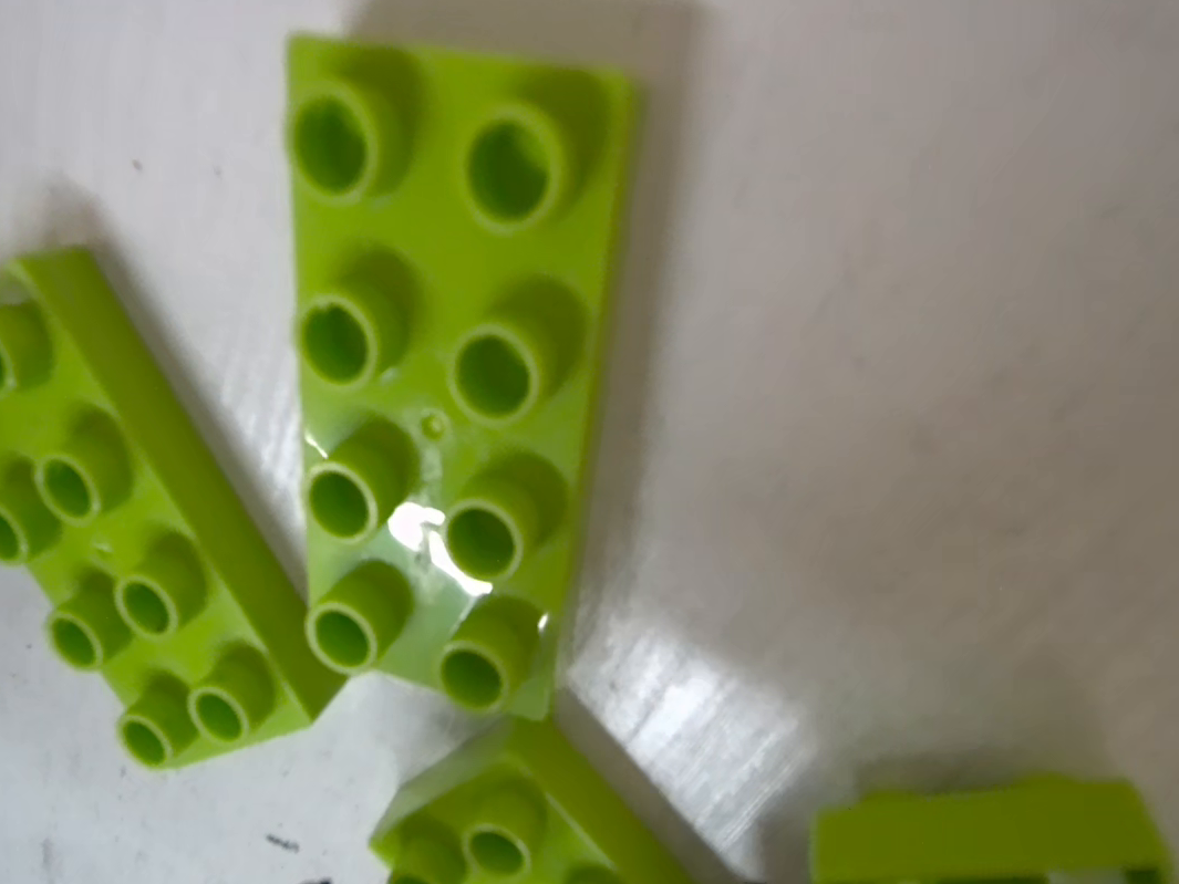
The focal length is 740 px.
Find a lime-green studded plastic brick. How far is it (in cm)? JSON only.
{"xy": [462, 160], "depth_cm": 6.3}
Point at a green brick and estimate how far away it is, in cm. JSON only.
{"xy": [33, 386], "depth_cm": 8.7}
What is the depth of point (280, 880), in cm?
13.0
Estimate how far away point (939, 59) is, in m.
0.062
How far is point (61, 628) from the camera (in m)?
0.102
